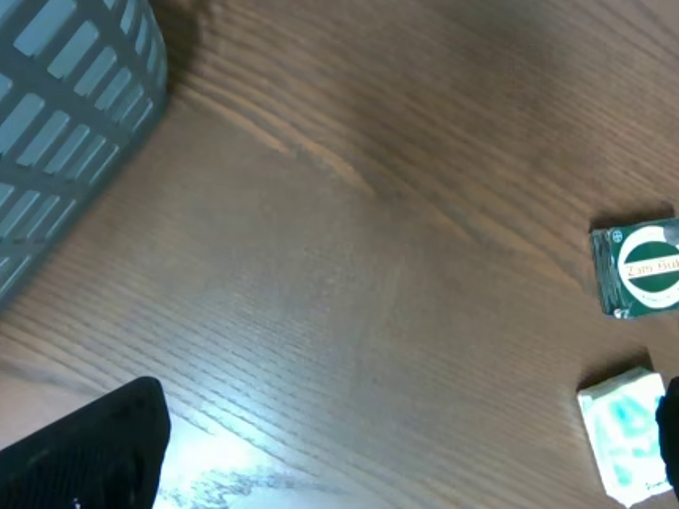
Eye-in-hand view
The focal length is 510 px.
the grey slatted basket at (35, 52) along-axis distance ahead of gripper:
11.1 cm.
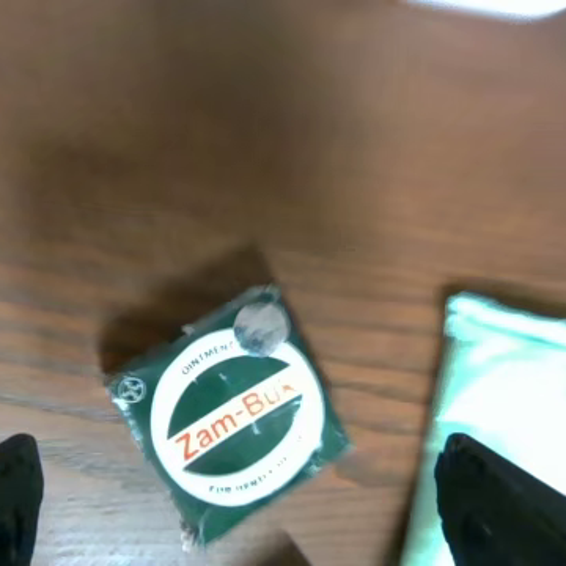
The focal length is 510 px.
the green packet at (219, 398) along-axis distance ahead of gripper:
5.8 cm.
